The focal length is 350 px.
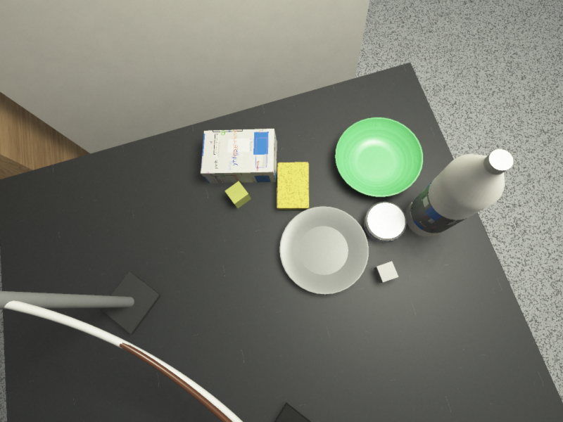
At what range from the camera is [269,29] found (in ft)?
3.37

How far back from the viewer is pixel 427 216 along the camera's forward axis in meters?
0.65

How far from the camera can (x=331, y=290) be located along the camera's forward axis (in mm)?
715

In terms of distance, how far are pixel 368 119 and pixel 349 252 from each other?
304 mm

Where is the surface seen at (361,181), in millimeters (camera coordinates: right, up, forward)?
(180, 68, 782)

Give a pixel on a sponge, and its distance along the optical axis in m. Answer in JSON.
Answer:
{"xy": [293, 186], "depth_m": 0.775}

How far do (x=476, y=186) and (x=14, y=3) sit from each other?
39.67 inches

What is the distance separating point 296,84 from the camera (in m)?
1.31

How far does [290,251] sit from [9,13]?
2.730 ft

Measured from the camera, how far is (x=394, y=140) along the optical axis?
0.80 metres

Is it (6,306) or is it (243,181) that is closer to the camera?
(6,306)

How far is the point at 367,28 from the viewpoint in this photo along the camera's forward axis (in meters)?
1.84

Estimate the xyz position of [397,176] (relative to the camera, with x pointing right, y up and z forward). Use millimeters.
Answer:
(260, 77, 778)

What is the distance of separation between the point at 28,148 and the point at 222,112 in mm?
693

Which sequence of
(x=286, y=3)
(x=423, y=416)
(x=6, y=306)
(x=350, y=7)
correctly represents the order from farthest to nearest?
(x=350, y=7) > (x=286, y=3) > (x=423, y=416) > (x=6, y=306)

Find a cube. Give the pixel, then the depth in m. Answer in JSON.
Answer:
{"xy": [238, 194], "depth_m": 0.766}

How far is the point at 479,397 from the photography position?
65.9cm

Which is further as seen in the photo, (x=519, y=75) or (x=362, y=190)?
(x=519, y=75)

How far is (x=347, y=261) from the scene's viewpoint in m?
0.74

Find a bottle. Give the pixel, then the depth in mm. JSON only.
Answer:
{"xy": [459, 192], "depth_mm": 518}

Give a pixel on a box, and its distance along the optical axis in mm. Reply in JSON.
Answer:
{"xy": [239, 156], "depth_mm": 761}
